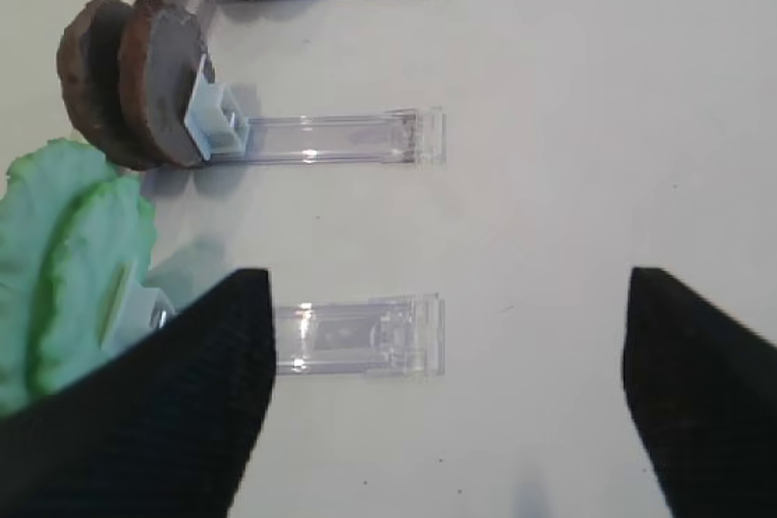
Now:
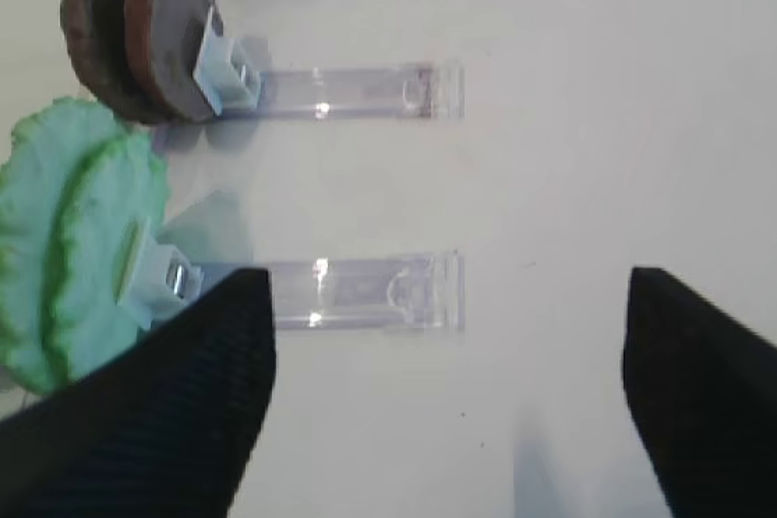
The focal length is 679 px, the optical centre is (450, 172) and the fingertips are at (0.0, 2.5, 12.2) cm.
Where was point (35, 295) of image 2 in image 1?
[22, 332]
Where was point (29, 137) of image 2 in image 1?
[24, 176]
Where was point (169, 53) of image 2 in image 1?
[161, 99]
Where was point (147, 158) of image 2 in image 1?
[136, 200]
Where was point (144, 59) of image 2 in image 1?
[136, 103]
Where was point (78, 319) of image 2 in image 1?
[63, 358]
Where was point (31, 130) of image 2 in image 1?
[25, 169]
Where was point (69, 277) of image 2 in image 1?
[56, 314]
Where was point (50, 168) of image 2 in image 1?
[42, 206]
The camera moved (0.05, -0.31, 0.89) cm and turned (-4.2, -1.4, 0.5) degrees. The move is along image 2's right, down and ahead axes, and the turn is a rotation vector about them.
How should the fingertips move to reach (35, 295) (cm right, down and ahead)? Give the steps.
In image 1: (22, 332)
Lens distortion: small
Corrected for the turn = (22, 332) rotated by (4.2, 1.4, -0.5) degrees = (52, 282)
Disparity in x = 52 - 35 = 17 px
Pixels from centre = 52 - 450 = -398 px
Depth = (focal length × move right - pixels from centre × move ahead) / disparity = (679 × 0.05 - (-398) × 0.89) / 17 = (33.95 - (-354.22)) / 17 = 388.17 / 17 = 22.8 cm
Right of the camera = (x - centre x) × depth / focal length = (35 - 450) × 22.8 / 679 = -13.9 cm
Down from the camera = (y - centre y) × depth / focal length = (295 - 172) × 22.8 / 679 = 4.1 cm
From the fingertips = (right, down, depth) - fingertips = (-13.9, 4.1, 22.8) - (0.0, 2.5, 12.2) = (-13.9, 1.6, 10.6) cm
Would the fingertips close on that exact spot? no
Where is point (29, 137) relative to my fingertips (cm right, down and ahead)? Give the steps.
In image 1: (24, 176)
Lens distortion: small
Corrected for the turn = (24, 176) rotated by (4.2, 1.4, -0.5) degrees = (46, 130)
Disparity in x = 46 - 29 = 17 px
Pixels from centre = 46 - 450 = -404 px
Depth = (focal length × move right - pixels from centre × move ahead) / disparity = (679 × 0.05 - (-404) × 0.89) / 17 = (33.95 - (-359.56)) / 17 = 393.51 / 17 = 23.1 cm
Right of the camera ≈ -14.1 cm
Down from the camera ≈ -1.2 cm
From the fingertips = (right, down, depth) - fingertips = (-14.1, -1.2, 23.1) - (0.0, 2.5, 12.2) = (-14.1, -3.7, 10.9) cm
Would the fingertips close on that exact spot? no
